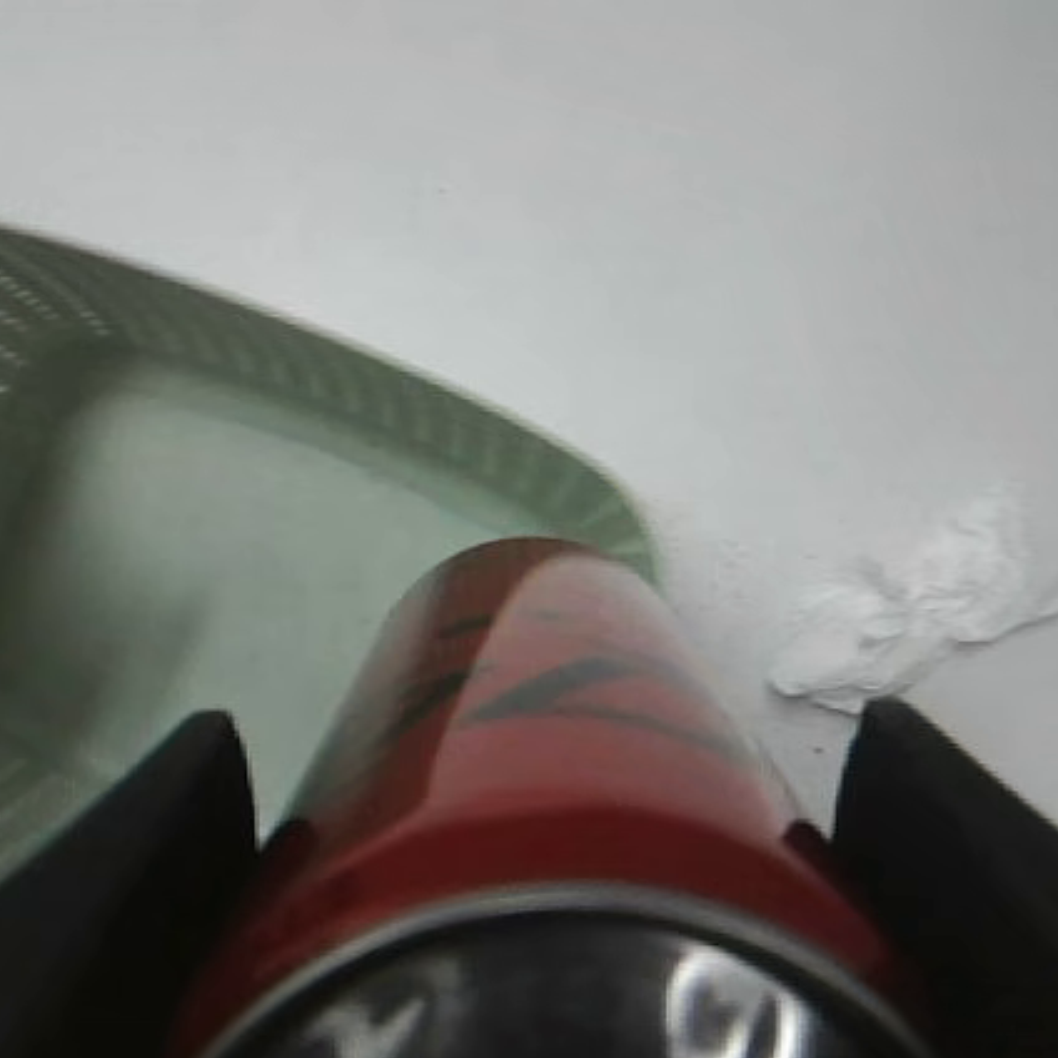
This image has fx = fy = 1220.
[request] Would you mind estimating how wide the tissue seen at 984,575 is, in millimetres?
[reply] 37 mm.
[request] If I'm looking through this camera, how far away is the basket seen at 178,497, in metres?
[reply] 0.396 m.
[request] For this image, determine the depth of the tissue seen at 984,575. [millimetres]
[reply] 383 mm.
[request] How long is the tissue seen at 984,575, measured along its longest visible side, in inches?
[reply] 3.9 in.
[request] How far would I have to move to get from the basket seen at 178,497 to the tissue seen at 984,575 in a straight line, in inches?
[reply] 10.1 in.
